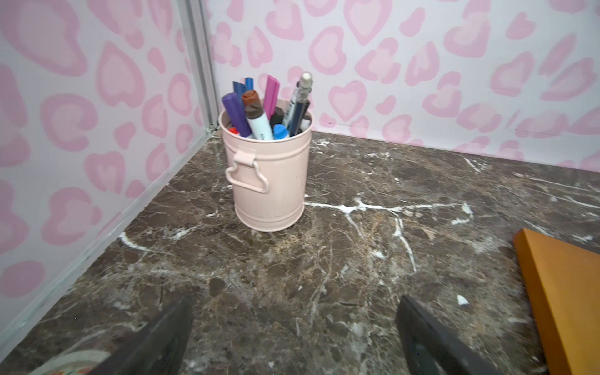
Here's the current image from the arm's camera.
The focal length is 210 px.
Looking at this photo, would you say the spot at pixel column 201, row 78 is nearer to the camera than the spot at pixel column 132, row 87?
nope
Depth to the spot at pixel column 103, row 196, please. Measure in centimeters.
28.4 centimetres
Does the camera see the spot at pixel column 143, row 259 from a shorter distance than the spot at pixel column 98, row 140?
yep
